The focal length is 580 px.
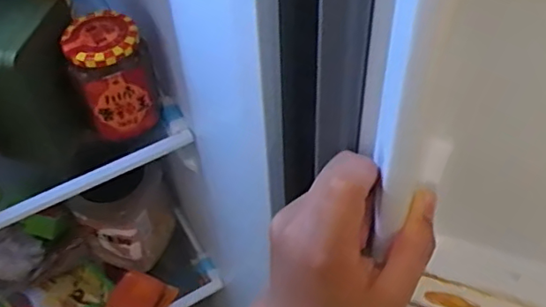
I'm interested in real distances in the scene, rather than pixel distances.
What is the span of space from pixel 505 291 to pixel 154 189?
479 millimetres

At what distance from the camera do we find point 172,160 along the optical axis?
0.727 meters

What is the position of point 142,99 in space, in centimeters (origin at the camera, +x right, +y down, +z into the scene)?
(-12.0, -5.0, 52.8)

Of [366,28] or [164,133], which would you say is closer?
[366,28]

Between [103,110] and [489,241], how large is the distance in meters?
0.334

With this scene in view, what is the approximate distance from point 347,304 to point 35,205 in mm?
342

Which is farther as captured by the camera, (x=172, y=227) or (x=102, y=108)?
(x=172, y=227)

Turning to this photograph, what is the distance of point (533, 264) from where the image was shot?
35.1 cm

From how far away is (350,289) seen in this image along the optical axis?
0.282m

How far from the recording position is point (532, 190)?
329 mm

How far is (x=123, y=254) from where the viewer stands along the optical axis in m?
0.783

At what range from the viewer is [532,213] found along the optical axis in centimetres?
33.4

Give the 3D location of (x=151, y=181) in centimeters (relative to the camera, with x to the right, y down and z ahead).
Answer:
(-15.3, 3.5, 72.6)

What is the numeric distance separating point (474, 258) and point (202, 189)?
468mm

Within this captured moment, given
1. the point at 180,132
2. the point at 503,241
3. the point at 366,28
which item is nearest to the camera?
the point at 366,28

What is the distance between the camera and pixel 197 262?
0.814 metres

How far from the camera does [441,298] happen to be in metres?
0.359

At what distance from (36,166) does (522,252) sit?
451mm

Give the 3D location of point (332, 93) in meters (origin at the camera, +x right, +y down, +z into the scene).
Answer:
(0.028, -0.029, 0.275)

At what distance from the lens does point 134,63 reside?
1.615ft

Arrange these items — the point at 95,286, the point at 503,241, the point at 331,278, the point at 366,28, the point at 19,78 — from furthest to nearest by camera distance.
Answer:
the point at 95,286 → the point at 19,78 → the point at 503,241 → the point at 331,278 → the point at 366,28

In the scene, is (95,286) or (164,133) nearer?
(164,133)
